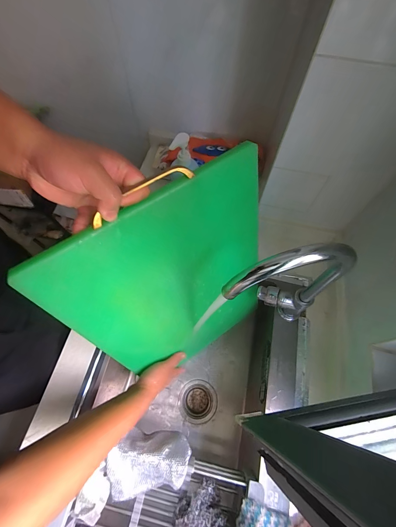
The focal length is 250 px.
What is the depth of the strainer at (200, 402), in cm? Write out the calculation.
Edge pixels: (197, 379), (197, 424)
Actual size ~ 13.2 cm
Size in pixels = 424 - 379 = 45 px
Distance = focal length * actual size / size in pixels = 250 * 13.2 / 45 = 73.3 cm
